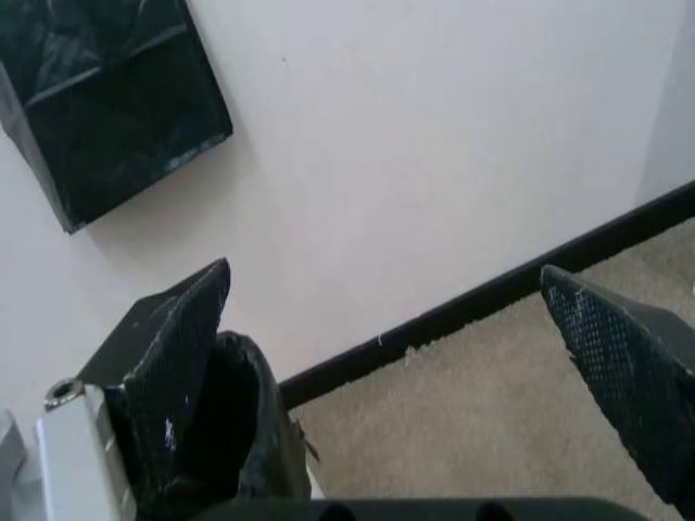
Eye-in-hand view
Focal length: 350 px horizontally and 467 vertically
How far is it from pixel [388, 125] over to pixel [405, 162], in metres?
It's about 0.052 m.
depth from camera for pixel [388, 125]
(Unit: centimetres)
About 52.6 cm.
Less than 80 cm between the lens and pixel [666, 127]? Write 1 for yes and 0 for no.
1
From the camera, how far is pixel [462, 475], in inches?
I'd estimate 19.1 in.
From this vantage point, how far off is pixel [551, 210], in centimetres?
The camera is 59.3 cm from pixel [551, 210].
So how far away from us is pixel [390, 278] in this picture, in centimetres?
It's 62.1 cm away.
